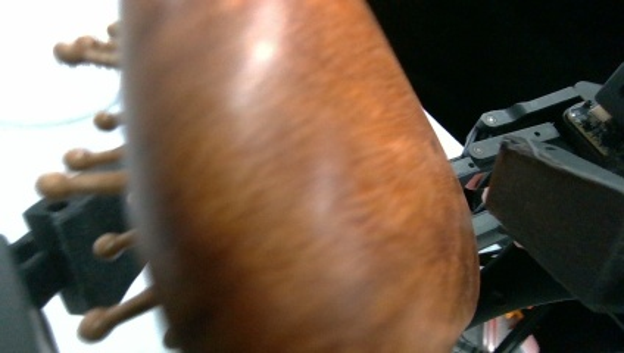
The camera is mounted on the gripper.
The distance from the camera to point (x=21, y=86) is 179 millimetres.
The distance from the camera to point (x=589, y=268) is 66 millimetres.
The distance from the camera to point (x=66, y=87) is 190 millimetres.
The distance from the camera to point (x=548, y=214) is 73 millimetres.
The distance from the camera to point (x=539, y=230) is 76 millimetres.
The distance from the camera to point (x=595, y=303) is 66 millimetres.
